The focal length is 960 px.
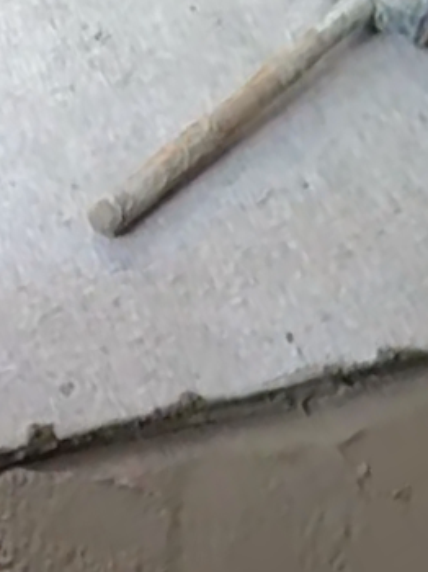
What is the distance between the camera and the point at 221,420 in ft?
1.667

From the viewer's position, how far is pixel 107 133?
1.919 feet

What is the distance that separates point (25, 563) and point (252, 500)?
115 mm

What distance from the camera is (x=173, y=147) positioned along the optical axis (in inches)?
21.66

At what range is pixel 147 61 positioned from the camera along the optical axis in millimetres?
620

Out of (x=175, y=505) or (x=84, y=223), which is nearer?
(x=175, y=505)

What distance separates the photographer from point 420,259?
56.7cm

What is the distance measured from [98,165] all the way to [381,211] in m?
0.170

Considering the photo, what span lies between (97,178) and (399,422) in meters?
0.216

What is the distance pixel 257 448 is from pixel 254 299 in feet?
0.272

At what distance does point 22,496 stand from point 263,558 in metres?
0.121

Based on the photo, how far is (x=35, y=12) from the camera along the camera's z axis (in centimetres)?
63.6

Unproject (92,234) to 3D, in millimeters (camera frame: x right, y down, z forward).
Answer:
(-69, -29, 539)

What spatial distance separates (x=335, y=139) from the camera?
1.945 ft

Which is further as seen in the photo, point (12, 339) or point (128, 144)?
point (128, 144)

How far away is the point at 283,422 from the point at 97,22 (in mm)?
296

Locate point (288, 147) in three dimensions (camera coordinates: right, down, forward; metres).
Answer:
(0.045, -0.085, 0.590)

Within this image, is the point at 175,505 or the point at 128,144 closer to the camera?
the point at 175,505

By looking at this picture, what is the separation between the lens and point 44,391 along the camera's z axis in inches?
19.57

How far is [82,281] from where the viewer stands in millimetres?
527

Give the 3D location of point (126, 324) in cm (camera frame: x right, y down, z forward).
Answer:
(-4.8, 2.1, 52.1)
